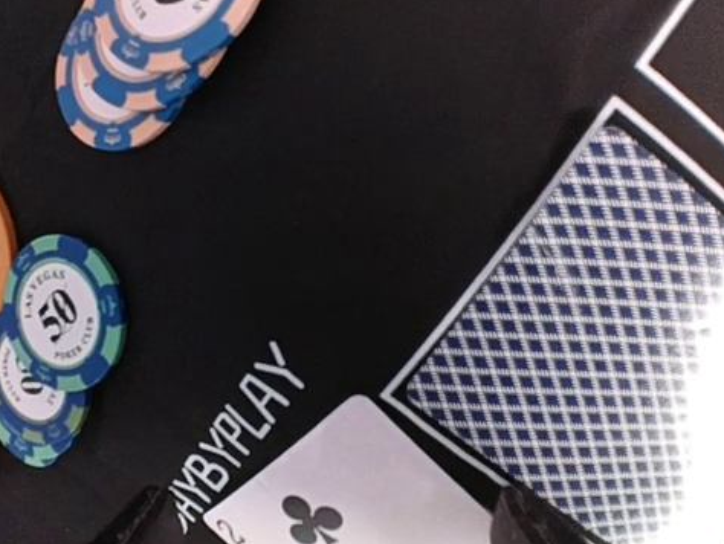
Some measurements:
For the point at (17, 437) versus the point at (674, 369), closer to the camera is the point at (674, 369).
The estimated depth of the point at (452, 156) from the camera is 0.09 meters.
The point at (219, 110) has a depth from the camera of 0.10 meters.
